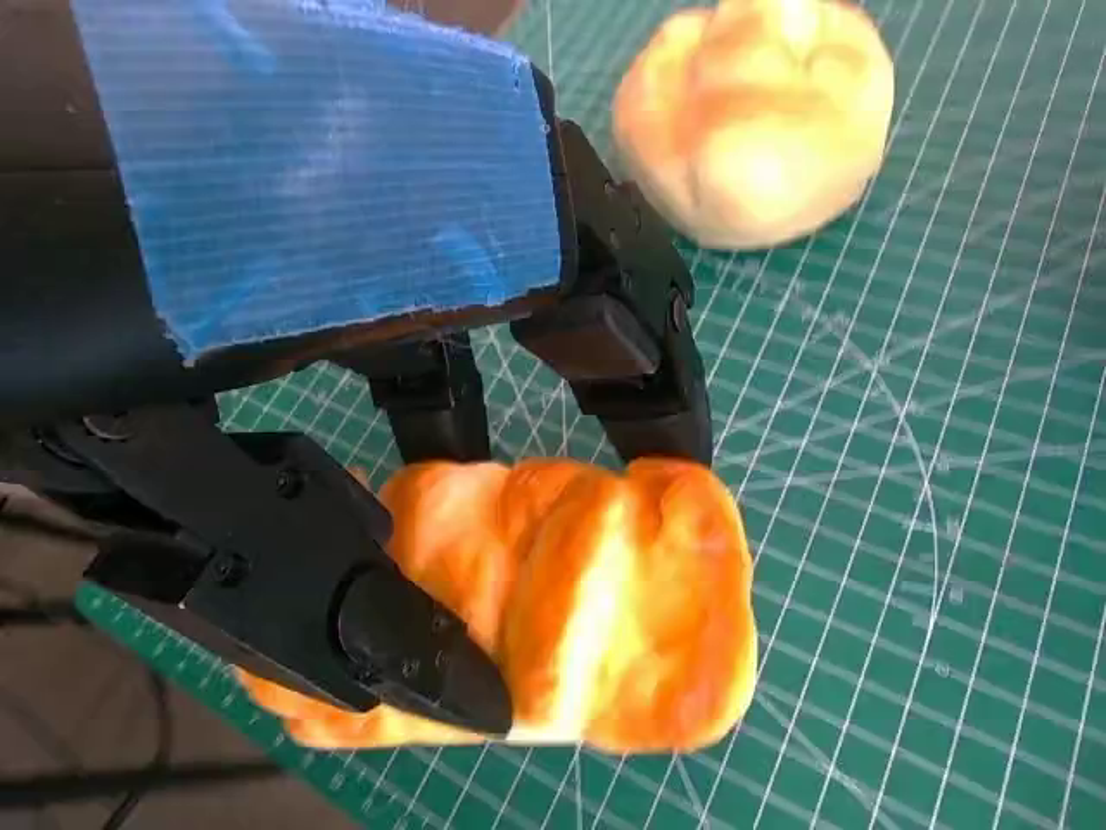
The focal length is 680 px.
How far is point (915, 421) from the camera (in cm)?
16.7
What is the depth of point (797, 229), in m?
0.189
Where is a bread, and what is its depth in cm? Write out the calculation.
Position in the image: (750, 113)
Edges: (612, 125), (889, 125)
Apparent size = 889 − 612 = 277 px
Physical size ≈ 7.5 cm
Depth = focal length × physical size ÷ apparent size = 680 × 7.5 ÷ 277 = 18.4 cm
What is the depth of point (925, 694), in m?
0.139
